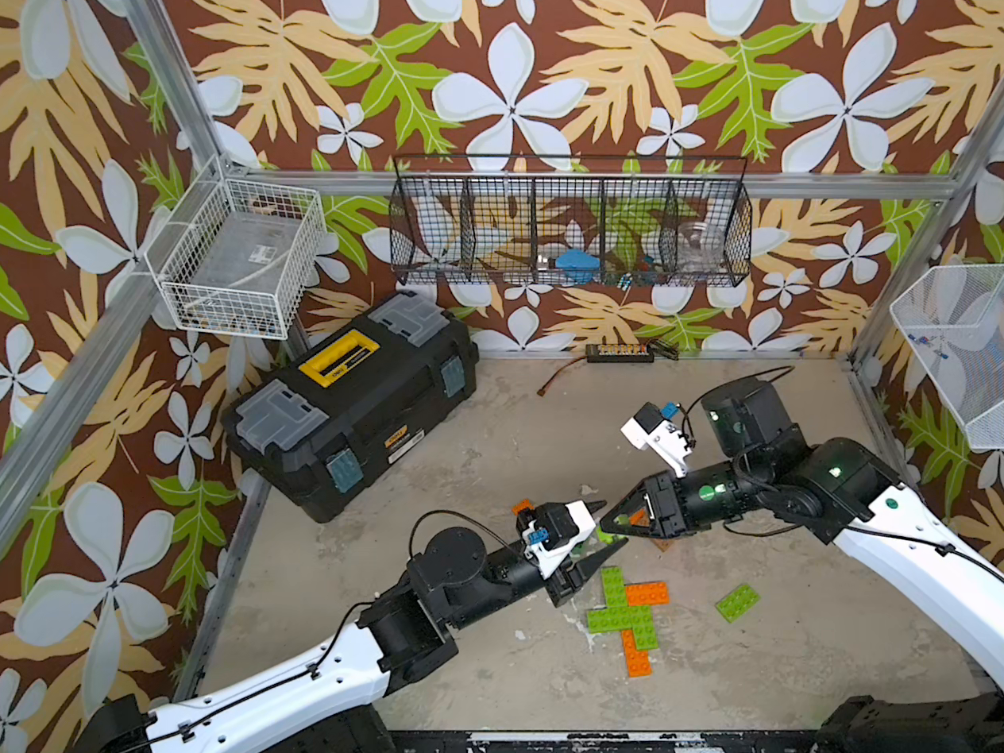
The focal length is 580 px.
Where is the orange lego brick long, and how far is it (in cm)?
(639, 662), 84.3 cm
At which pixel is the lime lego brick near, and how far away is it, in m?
(737, 604), 0.901 m
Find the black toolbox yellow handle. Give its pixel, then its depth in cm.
(311, 434), 87.8 cm
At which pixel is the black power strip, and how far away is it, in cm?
(593, 354), 122.5 cm
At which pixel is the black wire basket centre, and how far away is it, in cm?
(511, 218), 100.2 cm
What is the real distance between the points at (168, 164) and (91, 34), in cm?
16.9
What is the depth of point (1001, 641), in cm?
41.9
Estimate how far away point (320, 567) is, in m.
0.938
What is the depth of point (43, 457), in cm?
58.9
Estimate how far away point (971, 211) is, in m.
0.953
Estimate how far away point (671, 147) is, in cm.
91.8
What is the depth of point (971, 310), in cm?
94.4
